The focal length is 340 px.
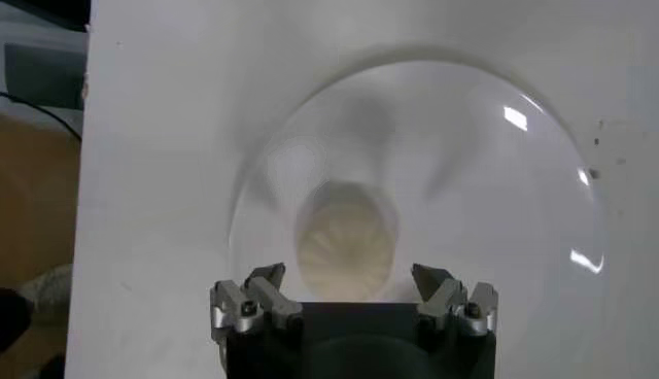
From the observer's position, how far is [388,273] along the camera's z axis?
294 millimetres

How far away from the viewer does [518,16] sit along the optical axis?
11.68 inches

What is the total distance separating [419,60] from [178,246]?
260mm

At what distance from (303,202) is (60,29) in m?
0.789

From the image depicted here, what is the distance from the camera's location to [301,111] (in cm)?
26.0

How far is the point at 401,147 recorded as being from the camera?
0.936 ft

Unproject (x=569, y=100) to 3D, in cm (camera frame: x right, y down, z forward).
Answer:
(21.7, -8.3, 30.6)

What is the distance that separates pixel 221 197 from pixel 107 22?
0.167 m

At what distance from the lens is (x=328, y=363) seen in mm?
122

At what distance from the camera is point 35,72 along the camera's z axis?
0.732 meters

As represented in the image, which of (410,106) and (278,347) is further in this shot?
(410,106)

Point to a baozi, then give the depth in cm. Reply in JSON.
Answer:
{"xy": [347, 244], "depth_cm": 28.8}

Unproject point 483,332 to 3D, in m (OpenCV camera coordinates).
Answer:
(0.065, 0.061, 0.145)

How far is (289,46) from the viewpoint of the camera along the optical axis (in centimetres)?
28.2

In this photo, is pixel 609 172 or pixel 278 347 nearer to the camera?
pixel 278 347

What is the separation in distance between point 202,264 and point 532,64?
340 mm

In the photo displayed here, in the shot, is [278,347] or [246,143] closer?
[278,347]

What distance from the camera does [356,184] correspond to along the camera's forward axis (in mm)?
286
